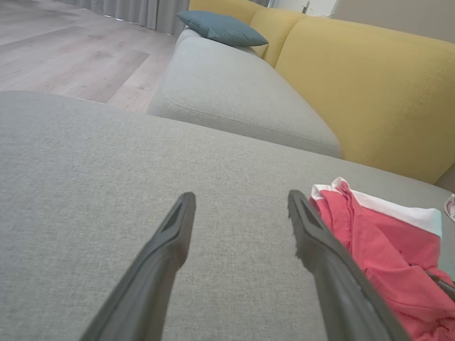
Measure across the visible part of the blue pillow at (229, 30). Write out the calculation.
Physical size ≈ 65.5 cm
Opposite edges: (177, 14), (267, 42)
Apparent size = sqrt((267 - 177)^2 + (42 - 14)^2) = 94 px
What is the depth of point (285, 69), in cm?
135.8
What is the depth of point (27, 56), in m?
1.259
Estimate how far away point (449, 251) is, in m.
0.320
